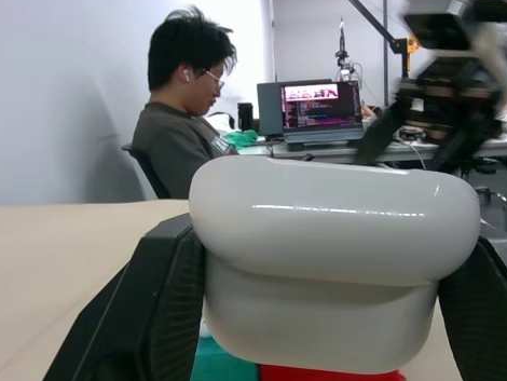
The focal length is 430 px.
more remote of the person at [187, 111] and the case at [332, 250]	The person.
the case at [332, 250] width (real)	45 millimetres.
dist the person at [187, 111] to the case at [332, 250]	1085 millimetres.
